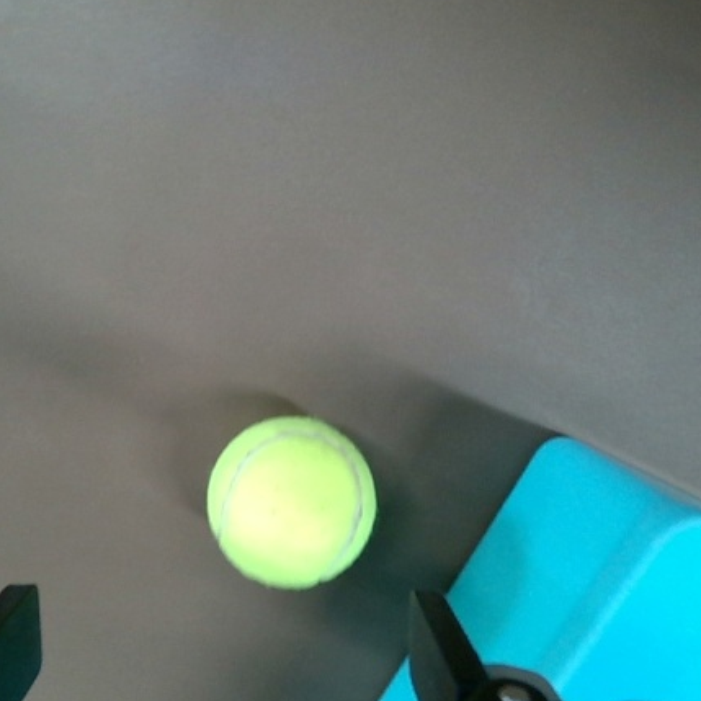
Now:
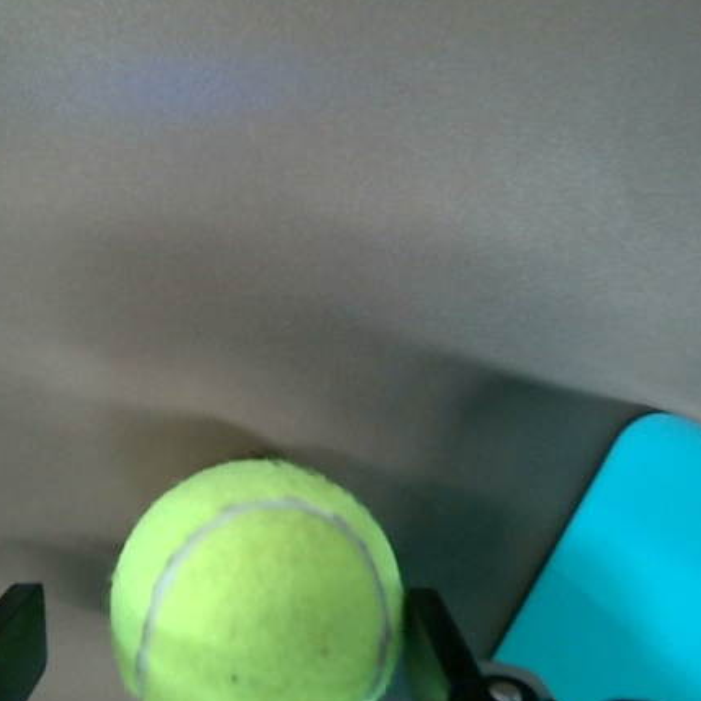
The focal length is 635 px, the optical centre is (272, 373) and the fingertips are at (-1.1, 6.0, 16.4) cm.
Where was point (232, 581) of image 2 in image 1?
[280, 464]
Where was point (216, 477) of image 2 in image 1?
[278, 421]
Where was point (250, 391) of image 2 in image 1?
[303, 381]
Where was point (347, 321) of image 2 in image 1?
[364, 348]
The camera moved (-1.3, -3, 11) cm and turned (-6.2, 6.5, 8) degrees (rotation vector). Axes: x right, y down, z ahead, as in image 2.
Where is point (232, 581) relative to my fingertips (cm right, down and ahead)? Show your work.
Match in image 1: (280, 464)
Lens distortion: small
With the camera's turn undone = (280, 464) rotated by (6.2, -6.5, -8) degrees = (216, 398)
Shift in y = 398 - 581 = -183 px
Pixels from centre = 398 - 373 = 25 px
Depth = (focal length × move down - pixels from centre × move ahead) / shift = (635 × (-3) - 25 × 11) / (-183) = (-1905 - 275) / (-183) = -2180 / (-183) = 11.9 cm
Right of the camera = (x - centre x) × depth / focal length = (232 - 272) × 11.9 / 635 = -0.7 cm
Down from the camera = (y - centre y) × depth / focal length = (581 - 373) × 11.9 / 635 = 3.9 cm
From the fingertips = (right, down, depth) - fingertips = (-0.7, 3.9, 11.9) - (-1.1, 6.0, 16.4) = (0.4, -2.1, -4.5) cm
Would the fingertips close on that exact spot? no
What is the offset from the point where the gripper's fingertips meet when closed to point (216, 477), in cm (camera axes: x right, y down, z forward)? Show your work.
Match in image 1: (278, 421)
Lens distortion: small
With the camera's turn undone = (278, 421) rotated by (6.2, -6.5, -8) degrees = (208, 356)
Shift in y = 356 - 477 = -121 px
Pixels from centre = 356 - 373 = -17 px
Depth = (focal length × move down - pixels from centre × move ahead) / shift = (635 × (-3) - (-17) × 11) / (-121) = (-1905 - (-187)) / (-121) = -1718 / (-121) = 14.2 cm
Right of the camera = (x - centre x) × depth / focal length = (216 - 272) × 14.2 / 635 = -1.3 cm
Down from the camera = (y - centre y) × depth / focal length = (477 - 373) × 14.2 / 635 = 2.3 cm
From the fingertips = (right, down, depth) - fingertips = (-1.3, 2.3, 14.2) - (-1.1, 6.0, 16.4) = (-0.2, -3.7, -2.2) cm
Would the fingertips close on that exact spot? no
